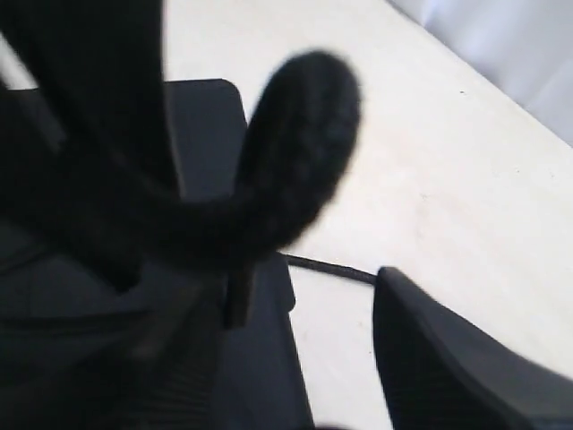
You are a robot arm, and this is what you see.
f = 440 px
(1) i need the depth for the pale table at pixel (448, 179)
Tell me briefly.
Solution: About 34.4 cm.
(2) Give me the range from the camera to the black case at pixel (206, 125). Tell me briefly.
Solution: That's 25.8 cm.
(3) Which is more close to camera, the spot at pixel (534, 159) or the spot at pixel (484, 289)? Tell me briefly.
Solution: The spot at pixel (484, 289) is in front.
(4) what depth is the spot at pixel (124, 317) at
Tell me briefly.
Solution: Approximately 19.2 cm.
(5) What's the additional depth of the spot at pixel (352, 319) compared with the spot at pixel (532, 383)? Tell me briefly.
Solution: 20.9 cm more distance.
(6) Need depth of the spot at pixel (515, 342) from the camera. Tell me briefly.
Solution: Around 27.9 cm.
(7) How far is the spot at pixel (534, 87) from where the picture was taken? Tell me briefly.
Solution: The spot at pixel (534, 87) sits about 38.6 cm away.
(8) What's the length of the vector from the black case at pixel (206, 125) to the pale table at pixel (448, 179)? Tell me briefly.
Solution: approx 19.4 cm
